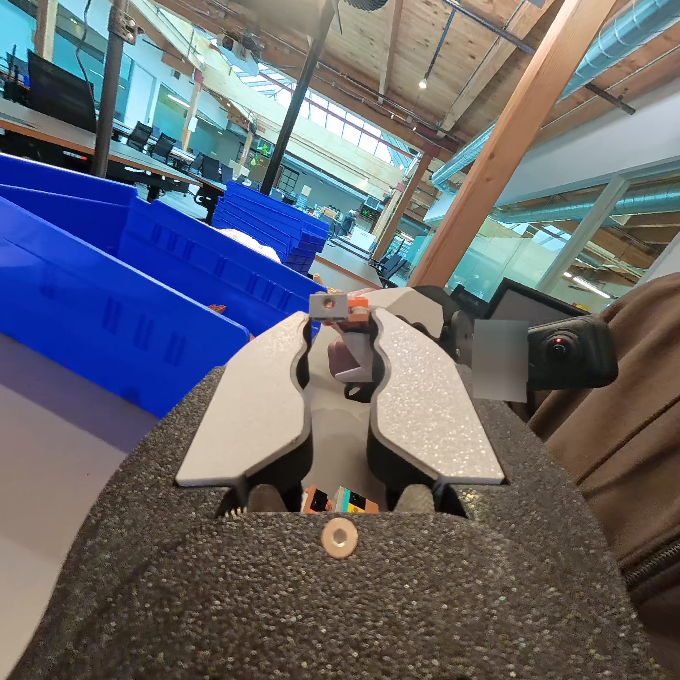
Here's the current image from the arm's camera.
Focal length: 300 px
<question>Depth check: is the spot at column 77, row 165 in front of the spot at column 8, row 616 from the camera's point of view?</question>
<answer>no</answer>
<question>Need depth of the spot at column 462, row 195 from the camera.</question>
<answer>It's about 1.61 m away.</answer>
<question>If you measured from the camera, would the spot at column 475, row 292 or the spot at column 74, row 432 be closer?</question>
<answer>Should be the spot at column 74, row 432.</answer>
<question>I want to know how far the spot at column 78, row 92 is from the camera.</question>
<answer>I'd estimate 2.30 m.</answer>
